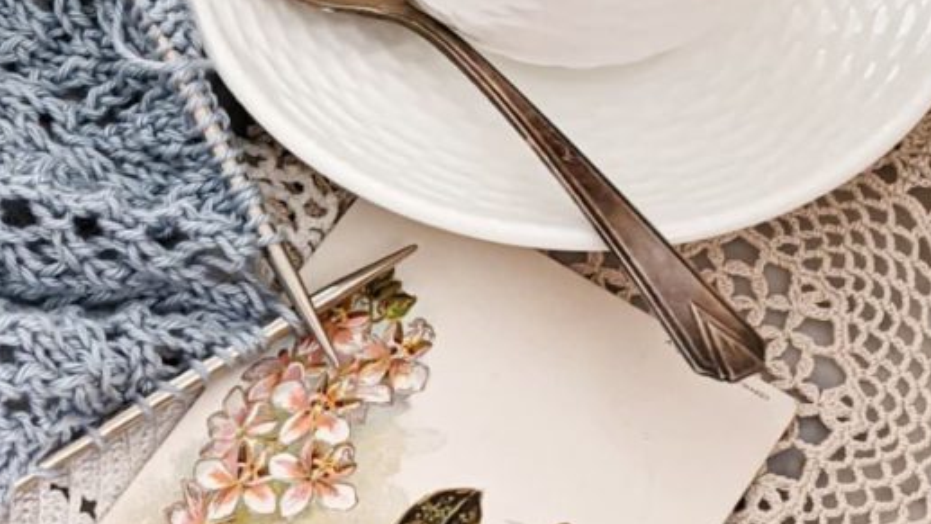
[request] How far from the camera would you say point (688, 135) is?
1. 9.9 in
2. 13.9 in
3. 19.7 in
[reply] 3. 19.7 in
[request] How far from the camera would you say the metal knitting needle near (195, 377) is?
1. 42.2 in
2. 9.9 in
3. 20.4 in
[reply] 3. 20.4 in
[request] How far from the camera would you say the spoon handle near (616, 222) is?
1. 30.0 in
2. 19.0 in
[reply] 2. 19.0 in
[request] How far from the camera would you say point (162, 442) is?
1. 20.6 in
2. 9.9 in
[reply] 1. 20.6 in
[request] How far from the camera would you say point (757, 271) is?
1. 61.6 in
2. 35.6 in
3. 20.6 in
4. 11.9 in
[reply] 3. 20.6 in
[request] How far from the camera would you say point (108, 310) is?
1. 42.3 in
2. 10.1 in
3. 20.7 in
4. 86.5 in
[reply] 3. 20.7 in
